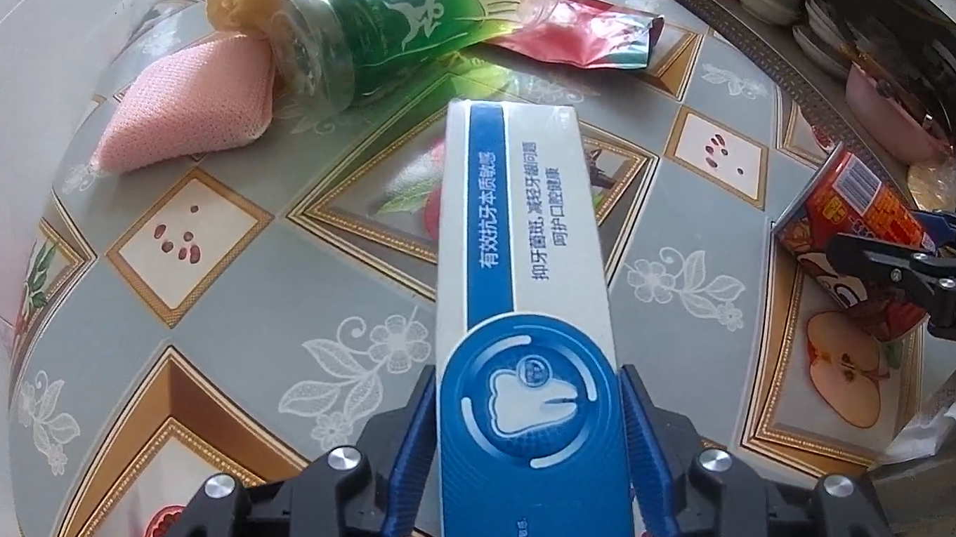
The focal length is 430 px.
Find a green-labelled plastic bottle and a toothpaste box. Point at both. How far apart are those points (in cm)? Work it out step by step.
Green-labelled plastic bottle: pixel (345, 37), depth ≈ 15.6 cm
Toothpaste box: pixel (536, 493), depth ≈ 8.6 cm
Offset across the image ≈ 17.1 cm
Depth offset = 15.6 - 8.6 = 7.0 cm
Total distance = sqrt(offset across the image^2 + depth offset^2) = sqrt(17.1^2 + 7.0^2) = 18.5 cm
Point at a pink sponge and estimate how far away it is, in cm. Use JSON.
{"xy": [204, 97], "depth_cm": 15.5}
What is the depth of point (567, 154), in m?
0.134
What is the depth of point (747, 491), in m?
0.064
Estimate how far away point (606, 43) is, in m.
0.260
